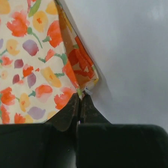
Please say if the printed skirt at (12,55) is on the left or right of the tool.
Left
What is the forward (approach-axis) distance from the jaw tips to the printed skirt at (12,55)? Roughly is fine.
6 centimetres
